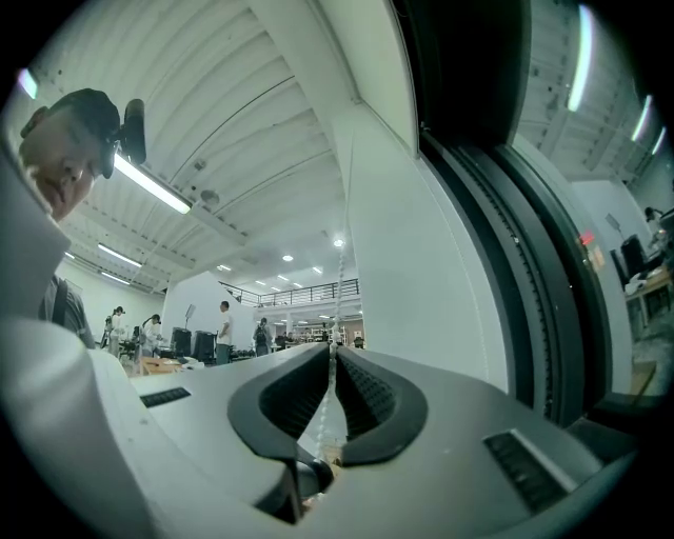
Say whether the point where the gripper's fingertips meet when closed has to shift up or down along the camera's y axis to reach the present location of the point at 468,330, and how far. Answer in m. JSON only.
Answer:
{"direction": "down", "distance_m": 0.046}

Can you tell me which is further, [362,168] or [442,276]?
[362,168]

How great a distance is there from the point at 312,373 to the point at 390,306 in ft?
0.719

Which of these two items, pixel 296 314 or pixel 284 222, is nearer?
pixel 284 222

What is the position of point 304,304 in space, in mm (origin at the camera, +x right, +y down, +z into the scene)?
(-813, 994, 4337)

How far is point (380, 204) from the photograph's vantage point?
1.161ft

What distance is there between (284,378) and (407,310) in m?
0.246

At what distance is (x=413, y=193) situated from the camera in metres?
0.330

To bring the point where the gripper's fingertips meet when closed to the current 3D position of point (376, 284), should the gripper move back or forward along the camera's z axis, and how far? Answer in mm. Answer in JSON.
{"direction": "forward", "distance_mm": 188}

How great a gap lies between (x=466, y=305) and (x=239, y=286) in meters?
5.055

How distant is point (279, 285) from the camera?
173.63 inches

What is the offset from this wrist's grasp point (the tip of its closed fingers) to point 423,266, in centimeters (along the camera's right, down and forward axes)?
(17.2, -5.7, 16.3)

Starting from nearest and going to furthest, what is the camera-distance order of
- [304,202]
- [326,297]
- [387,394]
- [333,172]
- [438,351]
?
[387,394]
[438,351]
[333,172]
[304,202]
[326,297]

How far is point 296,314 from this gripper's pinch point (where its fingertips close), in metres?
4.589

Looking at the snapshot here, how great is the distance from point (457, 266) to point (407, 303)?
0.379 feet

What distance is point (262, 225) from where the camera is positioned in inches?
83.46

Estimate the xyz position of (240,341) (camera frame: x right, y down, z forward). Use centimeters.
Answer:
(-264.1, 205.3, 389.9)

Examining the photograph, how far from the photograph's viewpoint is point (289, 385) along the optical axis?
65mm

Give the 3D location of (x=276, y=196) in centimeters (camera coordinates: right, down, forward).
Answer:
(-66.0, -83.8, 167.3)

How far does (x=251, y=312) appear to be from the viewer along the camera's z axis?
4455mm

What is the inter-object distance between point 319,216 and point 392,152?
156.9cm

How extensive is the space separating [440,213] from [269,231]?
2.210 meters

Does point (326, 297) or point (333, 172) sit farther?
point (326, 297)

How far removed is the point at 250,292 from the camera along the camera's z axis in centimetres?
437.9

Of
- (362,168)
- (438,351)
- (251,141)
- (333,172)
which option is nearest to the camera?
(438,351)

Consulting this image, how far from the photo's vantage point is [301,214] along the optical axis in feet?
6.518

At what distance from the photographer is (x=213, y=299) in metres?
3.921
